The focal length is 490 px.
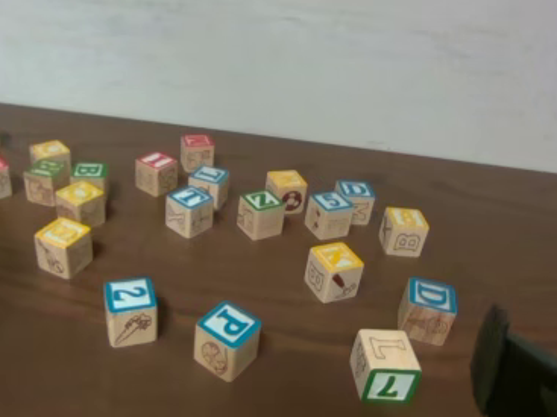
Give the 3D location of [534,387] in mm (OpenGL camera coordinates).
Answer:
(41, -29, -84)

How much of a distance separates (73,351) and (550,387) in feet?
0.926

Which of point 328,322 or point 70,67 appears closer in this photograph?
point 328,322

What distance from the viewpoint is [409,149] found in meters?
0.626

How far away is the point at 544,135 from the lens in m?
0.610

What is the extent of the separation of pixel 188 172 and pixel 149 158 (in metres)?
0.057

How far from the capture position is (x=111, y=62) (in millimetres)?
583

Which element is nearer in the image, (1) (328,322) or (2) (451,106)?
(1) (328,322)

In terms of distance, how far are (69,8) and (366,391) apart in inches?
20.53

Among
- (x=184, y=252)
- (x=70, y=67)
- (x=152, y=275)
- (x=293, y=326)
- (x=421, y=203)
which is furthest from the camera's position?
(x=70, y=67)

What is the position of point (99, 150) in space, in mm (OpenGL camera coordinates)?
(-200, 65, -532)

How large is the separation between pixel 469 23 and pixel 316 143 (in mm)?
209

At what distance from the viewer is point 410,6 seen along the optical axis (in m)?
0.542

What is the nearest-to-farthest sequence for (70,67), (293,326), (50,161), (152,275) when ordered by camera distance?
(293,326) → (152,275) → (50,161) → (70,67)

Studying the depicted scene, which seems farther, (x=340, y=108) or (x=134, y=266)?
(x=340, y=108)

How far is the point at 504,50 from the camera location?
562 mm

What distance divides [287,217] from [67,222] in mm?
199

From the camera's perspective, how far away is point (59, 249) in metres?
0.334

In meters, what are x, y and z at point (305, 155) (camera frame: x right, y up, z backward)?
(0.030, 0.063, -0.588)

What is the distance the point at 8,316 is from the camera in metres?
0.312

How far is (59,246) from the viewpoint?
1.094 ft

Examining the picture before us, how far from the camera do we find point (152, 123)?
2.005ft

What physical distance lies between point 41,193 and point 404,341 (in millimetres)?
321
